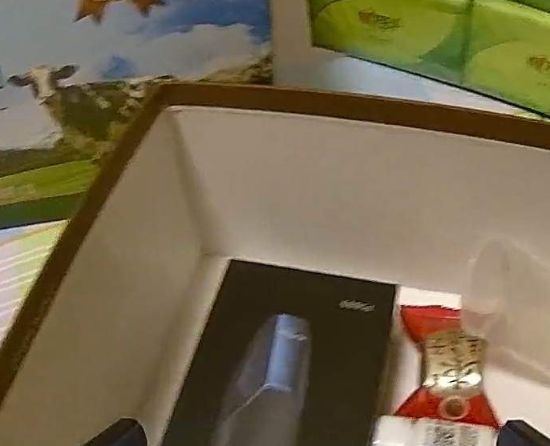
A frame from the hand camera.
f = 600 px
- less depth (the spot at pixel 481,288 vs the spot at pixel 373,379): The spot at pixel 373,379
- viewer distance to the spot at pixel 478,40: 38.8cm
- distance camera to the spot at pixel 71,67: 28.6cm
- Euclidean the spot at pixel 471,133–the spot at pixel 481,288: 9.4cm
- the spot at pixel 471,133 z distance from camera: 22.8cm
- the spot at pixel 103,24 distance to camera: 27.1cm
